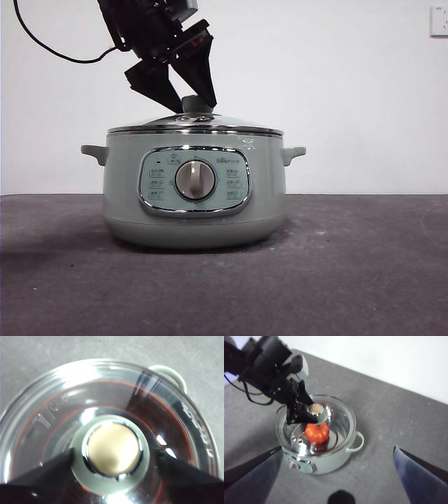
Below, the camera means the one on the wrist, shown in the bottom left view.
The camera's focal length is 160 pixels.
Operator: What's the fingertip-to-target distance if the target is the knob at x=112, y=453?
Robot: 1.2 centimetres
